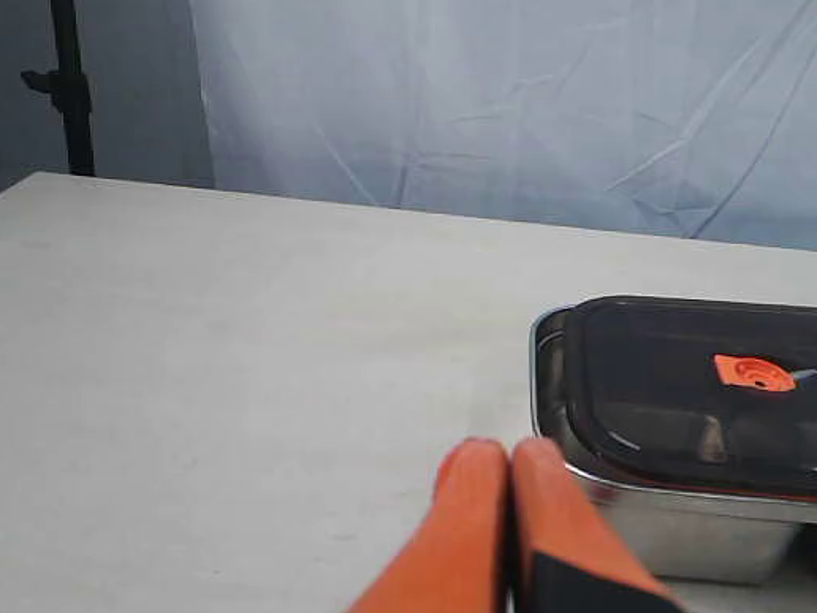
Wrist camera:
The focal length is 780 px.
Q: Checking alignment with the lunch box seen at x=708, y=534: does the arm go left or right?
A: I'm going with right.
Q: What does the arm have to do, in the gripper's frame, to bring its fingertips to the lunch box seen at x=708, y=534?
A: The gripper should go 8.9cm right, 14.7cm down and 18.2cm forward.
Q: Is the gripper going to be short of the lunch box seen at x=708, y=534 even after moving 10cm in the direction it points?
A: Yep.
